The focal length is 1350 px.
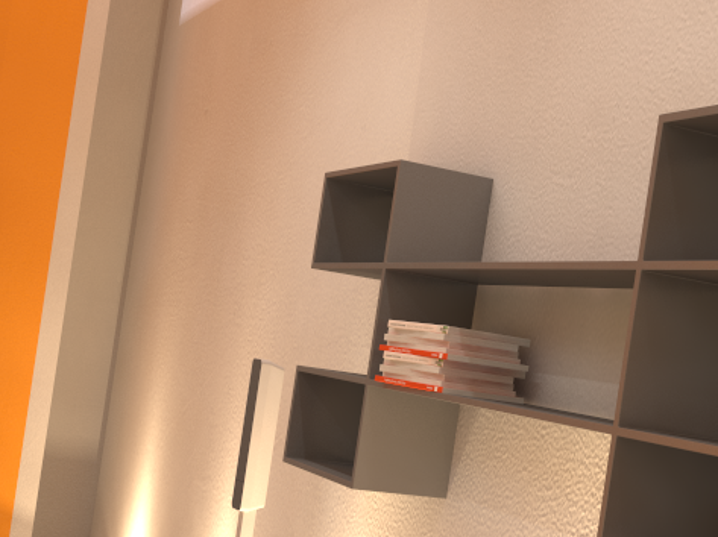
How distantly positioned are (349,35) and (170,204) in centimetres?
198

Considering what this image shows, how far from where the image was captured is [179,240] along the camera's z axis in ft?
19.2

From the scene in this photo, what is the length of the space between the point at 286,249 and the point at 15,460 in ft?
7.31

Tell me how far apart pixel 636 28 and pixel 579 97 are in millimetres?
225

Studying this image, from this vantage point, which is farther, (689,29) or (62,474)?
(62,474)

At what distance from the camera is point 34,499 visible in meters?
6.15

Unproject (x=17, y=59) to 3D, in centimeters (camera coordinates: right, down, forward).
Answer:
(-154, -94, 613)

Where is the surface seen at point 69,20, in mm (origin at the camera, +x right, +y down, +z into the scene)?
(-1326, -1130, 6222)

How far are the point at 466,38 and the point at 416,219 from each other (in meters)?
0.61

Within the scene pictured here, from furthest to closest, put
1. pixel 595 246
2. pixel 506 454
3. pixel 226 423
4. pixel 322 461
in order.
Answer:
pixel 226 423, pixel 322 461, pixel 506 454, pixel 595 246

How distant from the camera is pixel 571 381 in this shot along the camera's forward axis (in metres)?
2.84

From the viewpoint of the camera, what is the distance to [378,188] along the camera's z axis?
3702 millimetres

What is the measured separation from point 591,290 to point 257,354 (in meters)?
2.07

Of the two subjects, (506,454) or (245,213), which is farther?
(245,213)

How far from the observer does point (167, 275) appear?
596cm

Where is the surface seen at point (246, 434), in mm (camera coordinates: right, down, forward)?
(-330, 489, 3931)

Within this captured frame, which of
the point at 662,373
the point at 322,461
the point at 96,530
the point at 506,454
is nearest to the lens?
the point at 662,373

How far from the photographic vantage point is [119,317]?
6.81m

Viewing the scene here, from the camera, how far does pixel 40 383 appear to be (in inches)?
243

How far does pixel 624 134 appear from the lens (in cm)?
281

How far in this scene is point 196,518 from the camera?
5.04m

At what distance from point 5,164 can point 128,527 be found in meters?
1.73

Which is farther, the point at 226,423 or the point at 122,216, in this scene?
the point at 122,216
